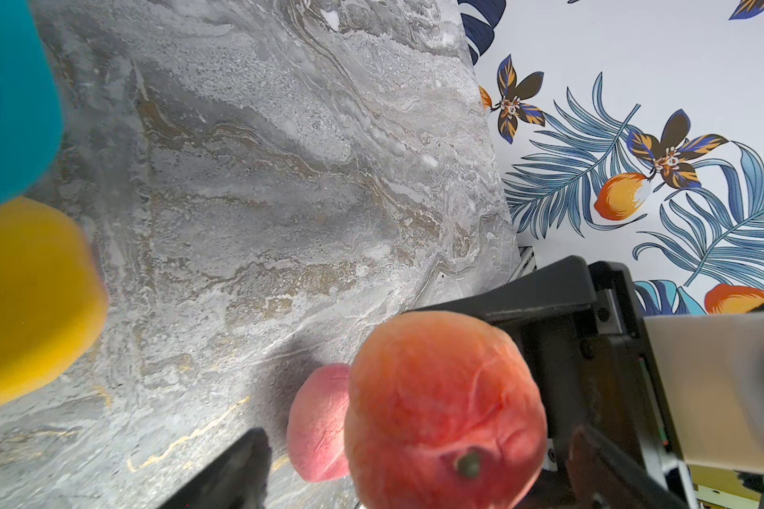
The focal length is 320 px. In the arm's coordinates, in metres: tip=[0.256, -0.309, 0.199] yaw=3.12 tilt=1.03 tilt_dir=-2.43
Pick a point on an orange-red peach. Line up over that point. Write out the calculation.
Orange-red peach: pixel (442, 429)
Spot straight below the gripper: (423, 446)
Gap right in the image ≈ -0.005 m, ignoring height (the point only appears right of the landing spot because of the viewpoint)
Gap up in the image ≈ 0.008 m
Image right, in the arm's axes = (cos(yaw), sin(yaw)) = (cos(3.12), sin(3.12)) = (-1.000, 0.022)
Image up, in the arm's axes = (-sin(yaw), cos(yaw)) = (-0.022, -1.000)
Move = gap right * image right + gap up * image up = -0.005 * (-1.000, 0.022) + 0.008 * (-0.022, -1.000) = (0.005, -0.008) m
New position = tip + move = (0.256, -0.309) + (0.005, -0.008) = (0.261, -0.317) m
Length of the move = sqrt(0.005^2 + (-0.008)^2) = 0.009 m
Lined up already (within 0.02 m)? 0.009 < 0.02, so yes
